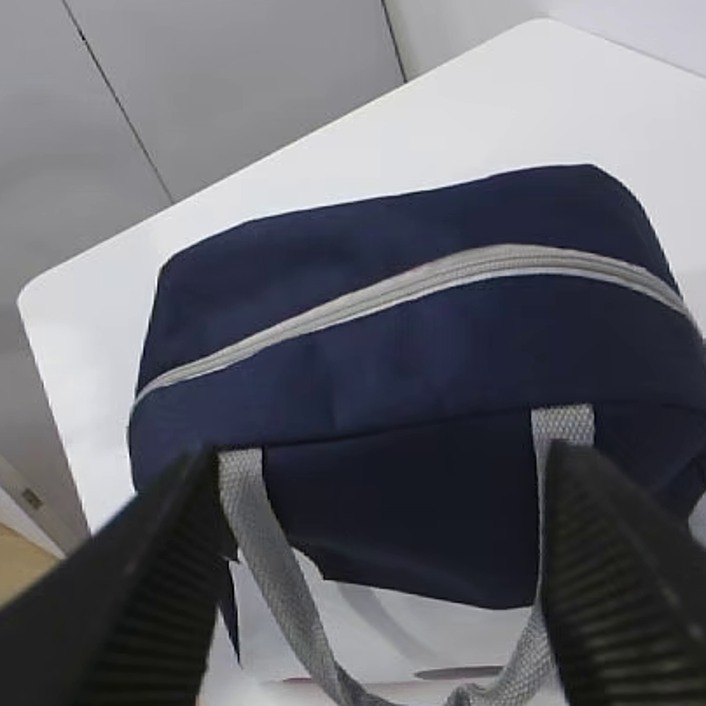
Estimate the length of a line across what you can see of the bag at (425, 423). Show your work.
Actual span ≈ 19.9 cm
Opposite edges: (324, 208), (546, 677)
Apparent span = √((546 - 324)² + (677 - 208)²) = 519 px
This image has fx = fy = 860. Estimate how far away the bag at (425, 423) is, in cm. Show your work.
Depth = focal length × actual span / apparent span = 860 × 19.9 / 519 = 33.0 cm
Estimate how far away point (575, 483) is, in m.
0.102
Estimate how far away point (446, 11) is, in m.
1.139
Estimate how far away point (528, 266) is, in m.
0.310
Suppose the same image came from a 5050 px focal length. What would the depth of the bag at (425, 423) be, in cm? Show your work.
Depth = focal length × actual span / apparent span = 5050 × 19.9 / 519 = 193.6 cm
